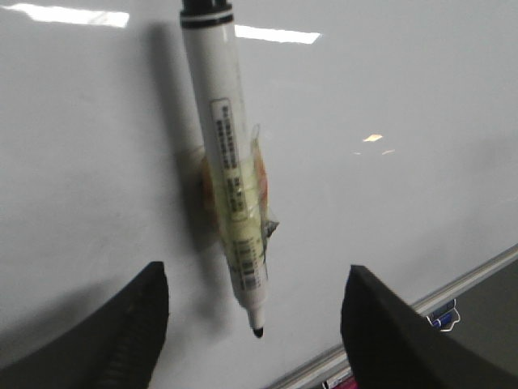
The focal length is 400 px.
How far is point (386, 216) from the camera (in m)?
0.228
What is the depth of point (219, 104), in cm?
11.8
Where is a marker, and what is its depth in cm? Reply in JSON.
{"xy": [205, 19], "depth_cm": 10.9}
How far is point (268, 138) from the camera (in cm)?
15.4
